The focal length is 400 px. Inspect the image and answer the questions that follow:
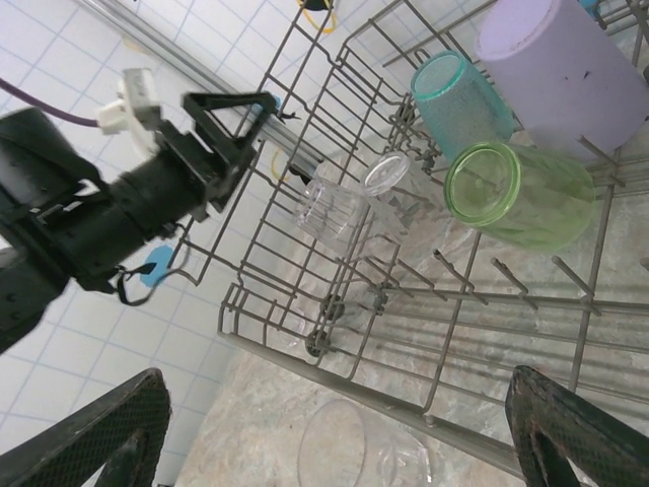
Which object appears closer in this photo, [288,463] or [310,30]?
[288,463]

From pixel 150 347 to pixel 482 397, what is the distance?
2.018ft

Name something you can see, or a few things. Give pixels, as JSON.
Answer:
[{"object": "loose clear cup", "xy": [365, 451]}]

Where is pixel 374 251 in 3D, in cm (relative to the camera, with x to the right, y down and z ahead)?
(6.6, 1.0, 56.6)

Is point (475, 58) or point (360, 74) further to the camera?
point (360, 74)

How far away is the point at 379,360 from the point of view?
451 mm

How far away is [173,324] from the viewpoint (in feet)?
2.499

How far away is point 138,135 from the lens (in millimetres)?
329

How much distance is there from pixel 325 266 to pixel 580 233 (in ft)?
1.320

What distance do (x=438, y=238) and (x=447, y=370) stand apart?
162 millimetres

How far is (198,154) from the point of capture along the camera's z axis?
0.310 m

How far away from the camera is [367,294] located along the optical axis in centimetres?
52.9

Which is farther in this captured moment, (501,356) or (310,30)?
(310,30)

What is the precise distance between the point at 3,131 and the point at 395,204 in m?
0.316

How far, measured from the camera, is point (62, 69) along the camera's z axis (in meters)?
0.679

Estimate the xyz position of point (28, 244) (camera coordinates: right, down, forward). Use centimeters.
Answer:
(-20.8, 0.0, 27.3)

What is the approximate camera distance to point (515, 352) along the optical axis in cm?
33.3

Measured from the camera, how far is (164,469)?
73.8 cm
